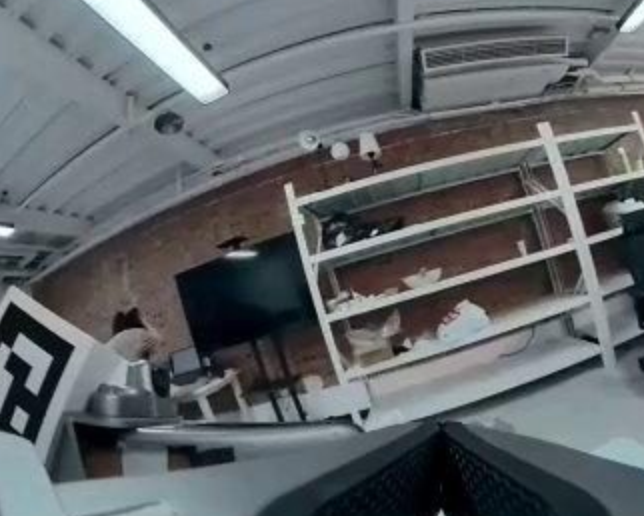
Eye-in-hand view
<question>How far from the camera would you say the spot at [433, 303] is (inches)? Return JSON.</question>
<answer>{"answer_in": 95.5}</answer>
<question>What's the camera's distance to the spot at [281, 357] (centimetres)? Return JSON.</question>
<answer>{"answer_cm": 251.3}</answer>
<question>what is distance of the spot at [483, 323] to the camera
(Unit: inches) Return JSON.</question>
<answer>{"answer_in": 70.9}</answer>
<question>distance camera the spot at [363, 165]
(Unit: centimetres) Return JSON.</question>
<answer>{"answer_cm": 272.7}</answer>
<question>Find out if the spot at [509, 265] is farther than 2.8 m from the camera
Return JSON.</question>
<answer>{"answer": false}</answer>
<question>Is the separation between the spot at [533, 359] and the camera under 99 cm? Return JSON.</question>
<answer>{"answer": false}</answer>
